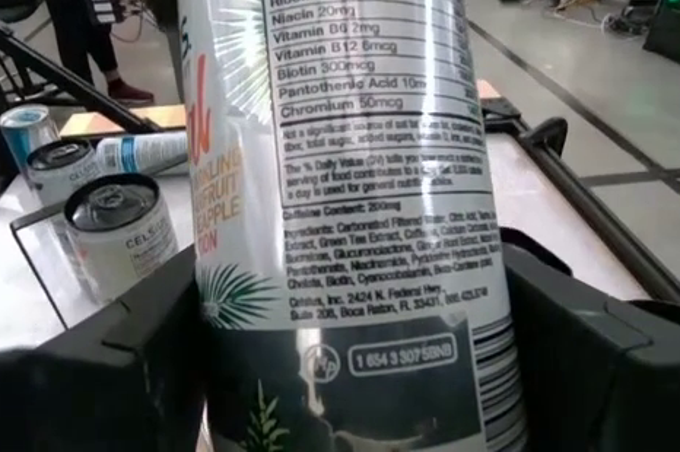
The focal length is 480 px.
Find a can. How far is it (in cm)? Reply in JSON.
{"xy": [334, 190], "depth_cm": 6.8}
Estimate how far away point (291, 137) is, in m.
0.070
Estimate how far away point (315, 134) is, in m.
0.070
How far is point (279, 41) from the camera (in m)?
0.073
